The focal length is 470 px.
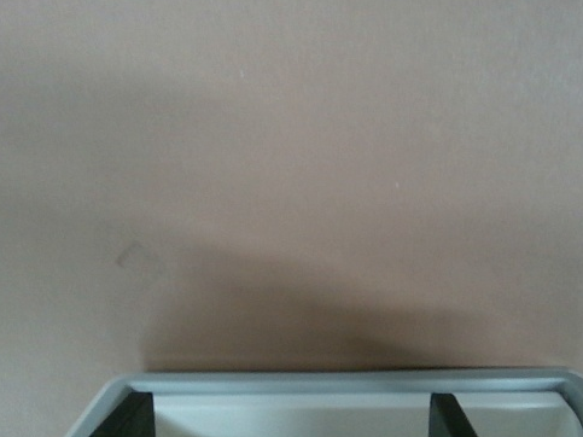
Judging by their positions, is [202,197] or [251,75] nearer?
[251,75]

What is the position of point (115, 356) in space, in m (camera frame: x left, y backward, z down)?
(0.110, -0.295, 0.087)

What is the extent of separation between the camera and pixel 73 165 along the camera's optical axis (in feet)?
0.859

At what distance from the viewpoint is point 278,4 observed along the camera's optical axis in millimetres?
227

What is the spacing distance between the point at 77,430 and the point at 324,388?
132 millimetres

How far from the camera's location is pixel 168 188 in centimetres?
26.0

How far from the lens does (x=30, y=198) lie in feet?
0.887

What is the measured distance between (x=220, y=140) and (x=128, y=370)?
0.159 metres

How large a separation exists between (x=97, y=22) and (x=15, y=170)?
0.094m

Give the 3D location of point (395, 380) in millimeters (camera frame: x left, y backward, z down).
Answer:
(-60, -261, 93)

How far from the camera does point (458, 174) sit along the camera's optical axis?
24.0cm

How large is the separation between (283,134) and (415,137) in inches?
2.68

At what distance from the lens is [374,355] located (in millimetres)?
276

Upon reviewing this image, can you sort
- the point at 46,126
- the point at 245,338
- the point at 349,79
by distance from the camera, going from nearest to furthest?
the point at 349,79 → the point at 46,126 → the point at 245,338

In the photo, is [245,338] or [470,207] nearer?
[470,207]

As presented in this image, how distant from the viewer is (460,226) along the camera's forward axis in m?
0.248

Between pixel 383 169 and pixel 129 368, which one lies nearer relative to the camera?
pixel 383 169

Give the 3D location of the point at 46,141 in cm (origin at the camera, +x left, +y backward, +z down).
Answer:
(13.0, -26.0, -4.1)

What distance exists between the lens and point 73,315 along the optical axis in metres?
0.290

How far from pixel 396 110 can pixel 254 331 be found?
5.90 inches

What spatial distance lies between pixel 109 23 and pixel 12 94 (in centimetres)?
6.6

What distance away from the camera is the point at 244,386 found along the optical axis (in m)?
0.271

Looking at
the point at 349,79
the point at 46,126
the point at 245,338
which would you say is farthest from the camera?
the point at 245,338
